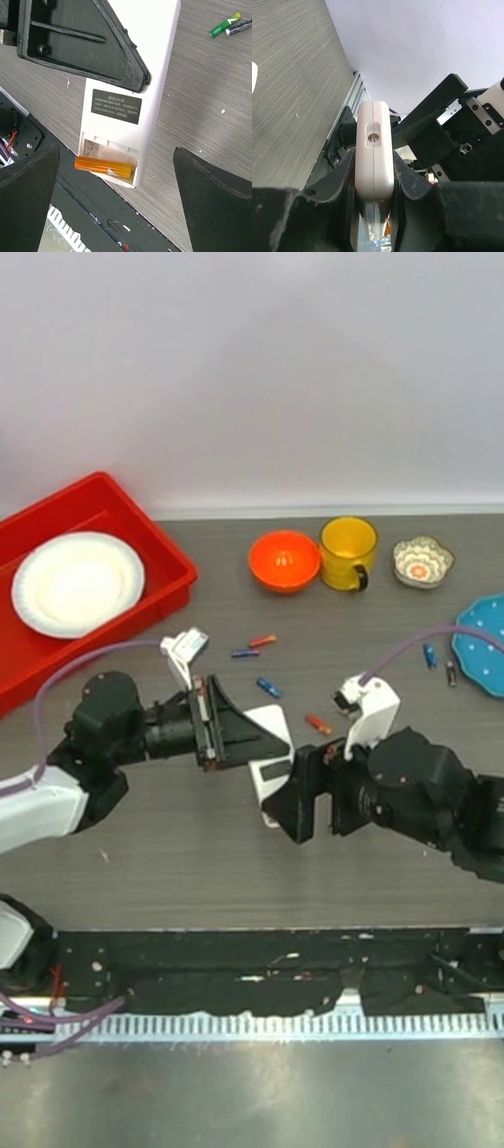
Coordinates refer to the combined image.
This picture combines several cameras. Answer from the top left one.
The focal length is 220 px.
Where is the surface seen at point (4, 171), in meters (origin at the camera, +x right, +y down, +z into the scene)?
(-0.054, 0.020, 0.094)

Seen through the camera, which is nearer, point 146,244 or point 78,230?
point 146,244

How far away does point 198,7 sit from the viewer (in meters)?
0.330

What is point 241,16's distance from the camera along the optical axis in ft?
0.995

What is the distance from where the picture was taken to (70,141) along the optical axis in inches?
15.71

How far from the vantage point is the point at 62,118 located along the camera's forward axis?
413 mm

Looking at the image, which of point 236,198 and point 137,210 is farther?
point 137,210

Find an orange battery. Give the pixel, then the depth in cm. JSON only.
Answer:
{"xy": [104, 166], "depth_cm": 15.3}

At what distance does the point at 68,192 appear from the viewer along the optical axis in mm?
385

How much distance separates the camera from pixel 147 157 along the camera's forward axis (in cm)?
15.1

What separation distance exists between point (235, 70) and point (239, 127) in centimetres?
7.9

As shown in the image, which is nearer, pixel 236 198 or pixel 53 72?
pixel 236 198

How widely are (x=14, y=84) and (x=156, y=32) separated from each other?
17.77 inches

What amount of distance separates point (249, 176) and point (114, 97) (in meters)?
0.226

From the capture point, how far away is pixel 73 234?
0.370m

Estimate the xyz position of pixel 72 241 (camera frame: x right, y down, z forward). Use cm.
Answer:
(-9.2, 19.8, 36.8)

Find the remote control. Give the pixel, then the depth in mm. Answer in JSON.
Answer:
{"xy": [108, 133], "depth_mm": 151}

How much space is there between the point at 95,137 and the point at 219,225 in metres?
0.097

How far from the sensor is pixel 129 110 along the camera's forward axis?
0.462ft
